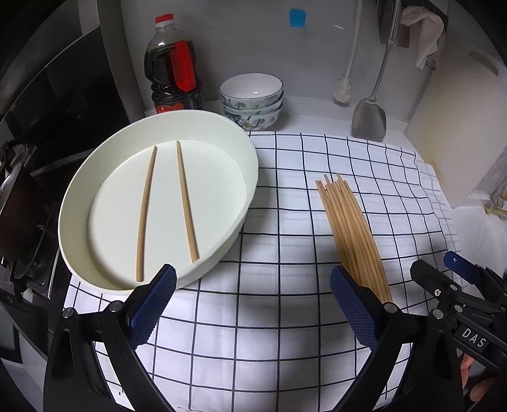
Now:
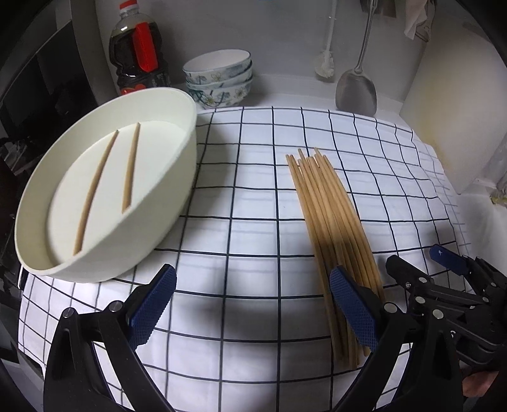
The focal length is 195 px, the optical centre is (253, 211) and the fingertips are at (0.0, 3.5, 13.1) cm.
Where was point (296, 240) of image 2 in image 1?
[327, 251]
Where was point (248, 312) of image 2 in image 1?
[289, 305]
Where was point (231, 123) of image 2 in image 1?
[267, 148]
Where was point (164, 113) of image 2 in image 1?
[206, 135]
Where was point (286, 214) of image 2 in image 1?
[318, 231]
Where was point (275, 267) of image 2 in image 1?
[313, 272]
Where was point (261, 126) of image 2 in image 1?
[293, 152]
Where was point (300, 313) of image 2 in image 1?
[330, 305]
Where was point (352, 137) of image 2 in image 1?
[365, 162]
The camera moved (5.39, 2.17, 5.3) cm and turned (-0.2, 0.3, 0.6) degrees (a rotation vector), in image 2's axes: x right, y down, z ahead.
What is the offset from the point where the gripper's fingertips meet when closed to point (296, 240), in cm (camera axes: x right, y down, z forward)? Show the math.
In image 1: (327, 251)
Lens distortion: too large to triangulate
Depth by eye ≈ 18.5 cm
Right of the camera = (x - centre x) * depth / focal length = (296 - 253) * 18.5 / 195 = 4.1 cm
Down from the camera = (y - centre y) * depth / focal length = (240 - 211) * 18.5 / 195 = 2.8 cm
Offset = (right, down, depth) - fingertips = (4.1, 2.8, 18.5) - (0.0, 3.5, 13.1) = (4.1, -0.7, 5.4) cm
Between the fingers? no
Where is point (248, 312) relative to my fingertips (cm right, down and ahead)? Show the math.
In image 1: (289, 305)
Lens distortion: too large to triangulate
Depth by eye ≈ 14.9 cm
Right of the camera ≈ -0.4 cm
Down from the camera ≈ 8.4 cm
Offset = (right, down, depth) - fingertips = (-0.4, 8.4, 14.9) - (0.0, 3.5, 13.1) = (-0.4, 4.9, 1.8) cm
Between the fingers? no
